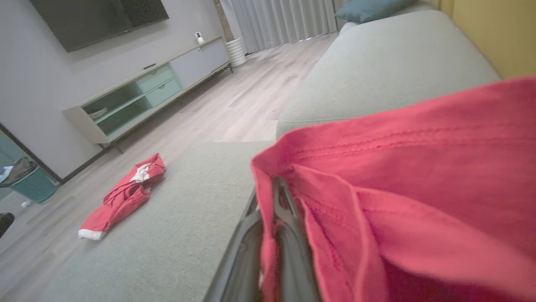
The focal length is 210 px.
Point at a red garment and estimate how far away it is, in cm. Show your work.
Position in the image: (127, 196)
Endpoints: (86, 237), (162, 161)
Size in pixels = sqrt((162 - 86)^2 + (237 - 161)^2) = 107 px
Physical size ≈ 23.1 cm
Depth = focal length * physical size / size in pixels = 210 * 23.1 / 107 = 45.3 cm
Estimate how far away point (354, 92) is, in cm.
55.0
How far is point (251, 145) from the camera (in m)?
0.499
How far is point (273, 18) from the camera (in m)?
3.324
